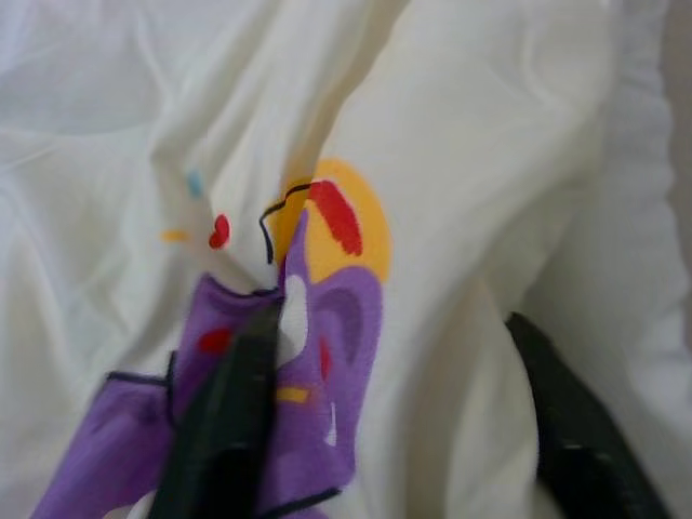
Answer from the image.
- Please identify which of the spot at column 315, row 323 and the spot at column 175, row 51 is nearest the camera. Reply in plain English.
- The nearer to the camera, of the spot at column 315, row 323 and the spot at column 175, row 51, is the spot at column 315, row 323.
- Please identify which of the spot at column 389, row 401 and the spot at column 97, row 228 is nearest the camera. Reply in plain English.
- The nearer to the camera, of the spot at column 389, row 401 and the spot at column 97, row 228, is the spot at column 389, row 401.
- Please identify which of the spot at column 338, row 371 and the spot at column 274, row 157 is nearest the camera. Reply in plain English.
- The nearer to the camera, of the spot at column 338, row 371 and the spot at column 274, row 157, is the spot at column 338, row 371.
- Estimate how far from the lens the spot at column 111, row 413 is. Reply in plain English.
- The scene depth at the spot at column 111, row 413 is 3.5 inches.
- I'd like to know the distance between the spot at column 175, row 51 and the spot at column 315, row 323. Reply in plain English.
- The direct distance between the spot at column 175, row 51 and the spot at column 315, row 323 works out to 4.6 inches.
